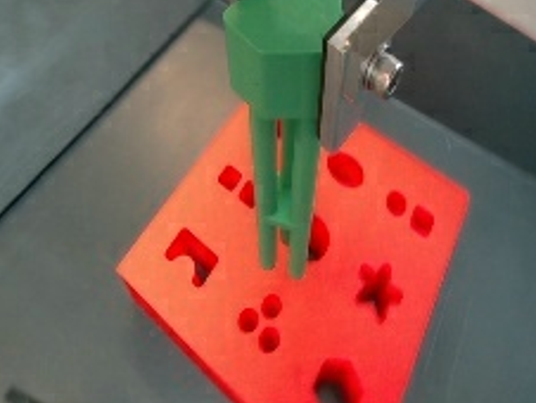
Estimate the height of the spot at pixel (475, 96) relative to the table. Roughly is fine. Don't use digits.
Four centimetres.
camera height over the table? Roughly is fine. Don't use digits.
Thirty-four centimetres.
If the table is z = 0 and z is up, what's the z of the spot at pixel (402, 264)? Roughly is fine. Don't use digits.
Five centimetres.
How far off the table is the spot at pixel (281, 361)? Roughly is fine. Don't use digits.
Five centimetres.
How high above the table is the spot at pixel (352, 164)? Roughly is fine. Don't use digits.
Four centimetres.
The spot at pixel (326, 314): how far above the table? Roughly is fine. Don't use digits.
Five centimetres.
